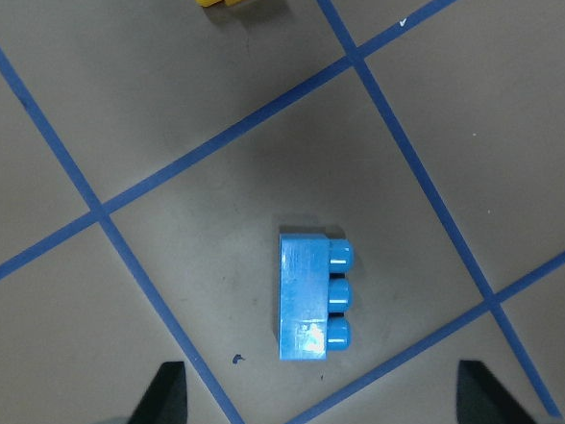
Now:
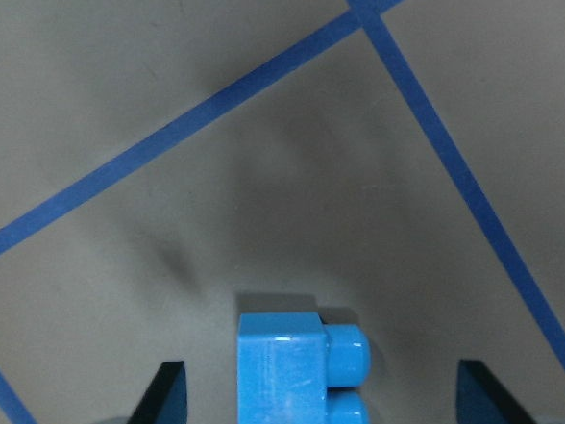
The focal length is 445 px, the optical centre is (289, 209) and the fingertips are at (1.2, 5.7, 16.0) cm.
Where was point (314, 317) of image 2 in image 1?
[322, 235]
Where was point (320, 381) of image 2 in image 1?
[326, 269]
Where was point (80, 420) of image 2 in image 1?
[185, 295]
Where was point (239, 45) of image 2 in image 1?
[281, 75]
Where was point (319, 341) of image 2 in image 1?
[325, 246]
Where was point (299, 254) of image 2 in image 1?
[313, 199]
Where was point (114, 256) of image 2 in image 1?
[206, 198]
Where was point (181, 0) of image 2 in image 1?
[248, 48]
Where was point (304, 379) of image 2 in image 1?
[317, 267]
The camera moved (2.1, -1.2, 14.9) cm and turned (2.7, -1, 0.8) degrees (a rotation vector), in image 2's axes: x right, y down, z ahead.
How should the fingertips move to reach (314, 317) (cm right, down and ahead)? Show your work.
In image 1: (322, 235)
Lens distortion: small
With the camera's turn undone = (322, 235) rotated by (-2.7, 1, -0.8) degrees = (330, 256)
Shift in y = 256 - 317 = -61 px
Pixels from centre = 256 - 209 = 47 px
Depth = (focal length * move down - pixels from centre * move ahead) / shift = (445 * (-1.2) - 47 * 14.9) / (-61) = (-534 - 700.3) / (-61) = -1234.3 / (-61) = 20.2 cm
Right of the camera = (x - centre x) * depth / focal length = (314 - 289) * 20.2 / 445 = 1.1 cm
Down from the camera = (y - centre y) * depth / focal length = (317 - 209) * 20.2 / 445 = 4.9 cm
From the fingertips = (right, down, depth) - fingertips = (1.1, 4.9, 20.2) - (1.2, 5.7, 16.0) = (-0.1, -0.8, 4.2) cm
Between the fingers? no
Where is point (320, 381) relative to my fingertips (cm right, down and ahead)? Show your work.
In image 1: (326, 269)
Lens distortion: small
With the camera's turn undone = (326, 269) rotated by (-2.7, 1, -0.8) degrees = (335, 290)
Shift in y = 290 - 381 = -91 px
Pixels from centre = 290 - 209 = 81 px
Depth = (focal length * move down - pixels from centre * move ahead) / shift = (445 * (-1.2) - 81 * 14.9) / (-91) = (-534 - 1206.9) / (-91) = -1740.9 / (-91) = 19.1 cm
Right of the camera = (x - centre x) * depth / focal length = (320 - 289) * 19.1 / 445 = 1.3 cm
Down from the camera = (y - centre y) * depth / focal length = (381 - 209) * 19.1 / 445 = 7.4 cm
From the fingertips = (right, down, depth) - fingertips = (1.3, 7.4, 19.1) - (1.2, 5.7, 16.0) = (0.1, 1.7, 3.1) cm
Between the fingers? no
